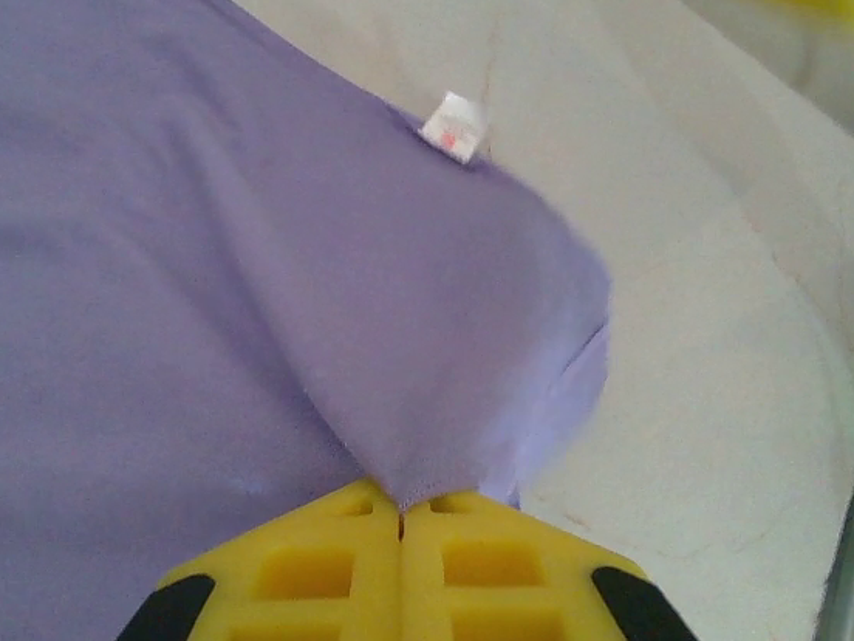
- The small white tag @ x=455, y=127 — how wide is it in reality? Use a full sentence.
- The estimated width of the small white tag @ x=455, y=127 is 31 mm.
